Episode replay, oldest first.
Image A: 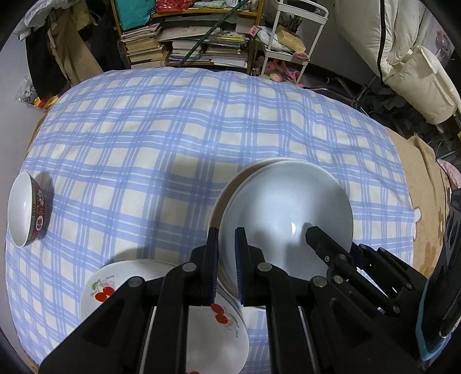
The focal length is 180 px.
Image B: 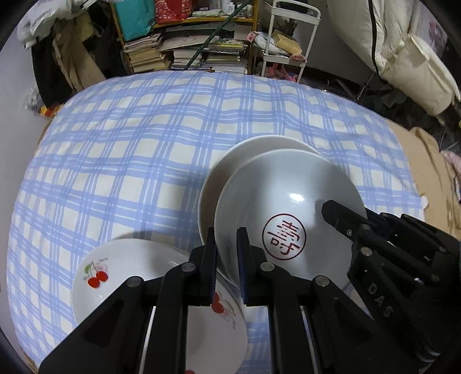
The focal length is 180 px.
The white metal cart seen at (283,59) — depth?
Its depth is about 58.7 cm.

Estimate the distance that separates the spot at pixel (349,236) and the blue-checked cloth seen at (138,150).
Estimated: 24.5 cm.

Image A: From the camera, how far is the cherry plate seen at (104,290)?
13.2 cm or so.

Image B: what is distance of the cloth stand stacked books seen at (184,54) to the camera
Estimated at 71.0 cm.

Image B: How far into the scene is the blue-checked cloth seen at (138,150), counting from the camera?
I'd say 21.0 cm.

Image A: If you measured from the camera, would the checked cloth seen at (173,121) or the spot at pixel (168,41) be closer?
The closer one is the checked cloth seen at (173,121).

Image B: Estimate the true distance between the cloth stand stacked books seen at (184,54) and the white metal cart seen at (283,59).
Straight line: 49.6 cm.

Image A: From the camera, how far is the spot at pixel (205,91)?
I'd say 25.7 cm.

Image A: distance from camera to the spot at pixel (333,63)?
85.8 cm, roughly.

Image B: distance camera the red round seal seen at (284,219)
The camera is 14.6 cm from the red round seal seen at (284,219).

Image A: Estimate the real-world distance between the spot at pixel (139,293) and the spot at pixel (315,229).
I'd say 14.3 cm.

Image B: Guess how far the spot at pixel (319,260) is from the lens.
Maybe 12.6 cm.

